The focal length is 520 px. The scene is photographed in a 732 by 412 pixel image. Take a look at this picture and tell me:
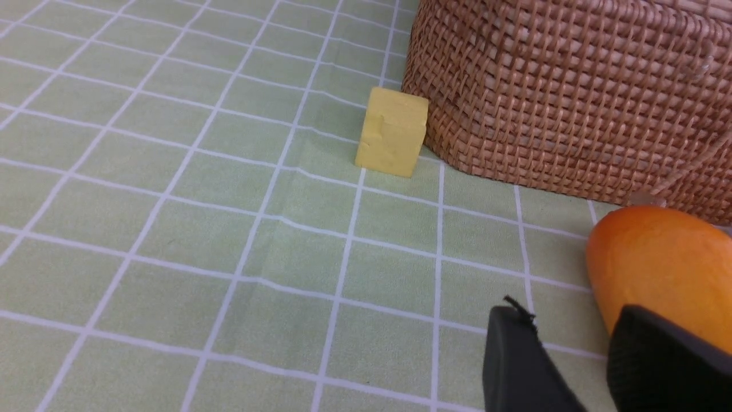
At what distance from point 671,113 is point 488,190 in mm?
106

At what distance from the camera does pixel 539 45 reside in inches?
10.42

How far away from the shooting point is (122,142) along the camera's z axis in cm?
29.1

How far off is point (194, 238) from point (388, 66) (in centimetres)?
21.2

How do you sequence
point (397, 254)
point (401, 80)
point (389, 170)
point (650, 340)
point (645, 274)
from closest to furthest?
point (650, 340) → point (645, 274) → point (397, 254) → point (389, 170) → point (401, 80)

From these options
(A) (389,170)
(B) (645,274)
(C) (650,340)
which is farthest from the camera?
(A) (389,170)

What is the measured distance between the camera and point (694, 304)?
0.674 ft

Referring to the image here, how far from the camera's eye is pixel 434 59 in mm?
307

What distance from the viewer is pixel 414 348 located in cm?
23.3

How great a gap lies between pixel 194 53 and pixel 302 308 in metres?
0.221

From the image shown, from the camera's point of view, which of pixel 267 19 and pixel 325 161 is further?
pixel 267 19

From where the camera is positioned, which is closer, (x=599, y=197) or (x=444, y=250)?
(x=444, y=250)

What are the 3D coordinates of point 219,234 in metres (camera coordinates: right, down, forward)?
(-0.075, 0.011, 0.258)

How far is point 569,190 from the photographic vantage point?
1.067 feet

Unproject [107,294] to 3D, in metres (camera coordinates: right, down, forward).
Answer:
(-0.113, 0.036, 0.225)

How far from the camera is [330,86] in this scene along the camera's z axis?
14.29 inches

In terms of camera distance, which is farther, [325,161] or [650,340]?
[325,161]

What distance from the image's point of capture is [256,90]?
1.135 ft

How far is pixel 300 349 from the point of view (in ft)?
0.730

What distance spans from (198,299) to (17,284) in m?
0.075

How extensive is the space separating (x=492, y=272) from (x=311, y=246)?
96 millimetres

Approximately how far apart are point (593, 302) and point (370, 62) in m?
0.234

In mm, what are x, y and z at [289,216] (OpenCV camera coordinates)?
(-43, 2, 274)
